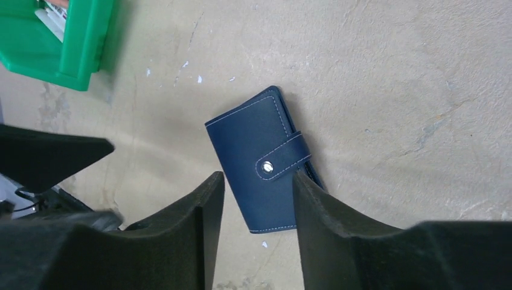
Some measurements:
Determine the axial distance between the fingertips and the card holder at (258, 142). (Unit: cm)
Roughly 4.9 cm
